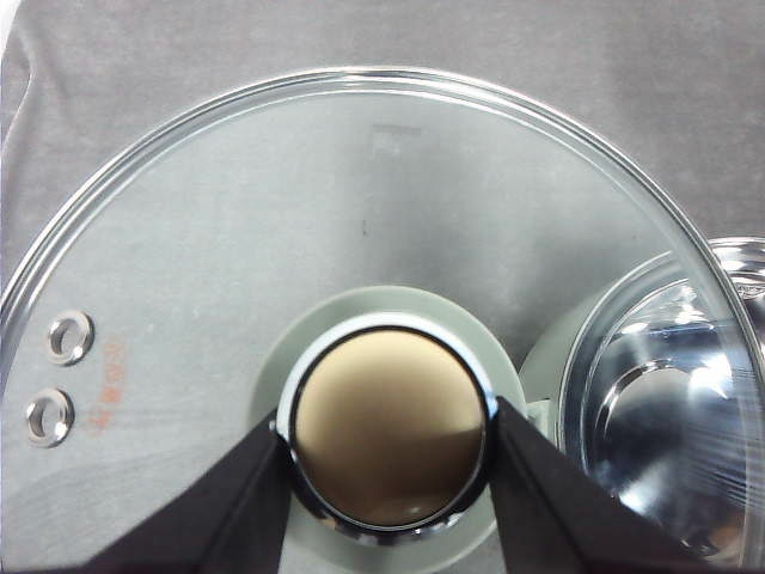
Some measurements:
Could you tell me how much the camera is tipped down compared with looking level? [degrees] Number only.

69

